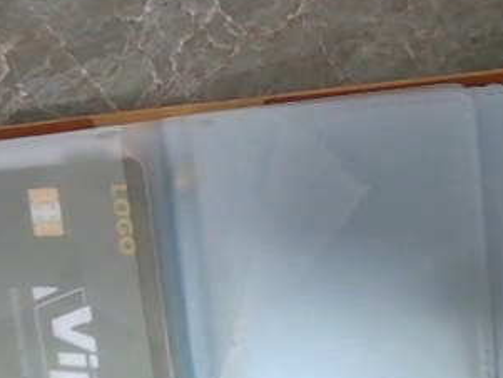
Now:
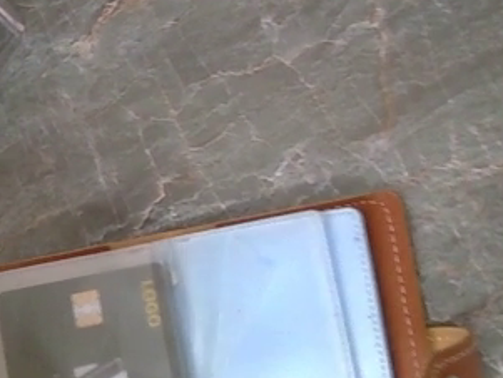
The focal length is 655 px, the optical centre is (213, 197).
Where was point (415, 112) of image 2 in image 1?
out of view
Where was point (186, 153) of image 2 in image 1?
[26, 3]
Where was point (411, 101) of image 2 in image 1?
out of view
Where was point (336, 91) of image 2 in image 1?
out of view
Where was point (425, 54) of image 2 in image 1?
out of view
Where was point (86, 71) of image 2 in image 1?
out of view
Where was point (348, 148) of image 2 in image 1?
out of view
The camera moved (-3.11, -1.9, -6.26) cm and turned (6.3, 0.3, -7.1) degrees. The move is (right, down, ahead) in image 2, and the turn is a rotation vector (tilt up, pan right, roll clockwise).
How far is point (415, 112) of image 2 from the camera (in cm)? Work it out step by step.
Match in image 1: out of view, so can't triangulate
Depth by eye ~ 18.8 cm
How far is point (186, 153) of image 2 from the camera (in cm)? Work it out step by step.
Match in image 1: (26, 3)
Lens distortion: small
Without the rotation = (26, 3) rotated by (-6.3, -0.3, 7.1) degrees = (48, 58)
Disparity in x = 48 - 186 = -138 px
Pixels from centre = 48 - 213 = -165 px
Depth = (focal length * move right - pixels from centre * move ahead) / disparity = (655 * (-3.11) - (-165) * (-6.26)) / (-138) = (-2037.05 - 1032.9) / (-138) = -3069.95 / (-138) = 22.2 cm
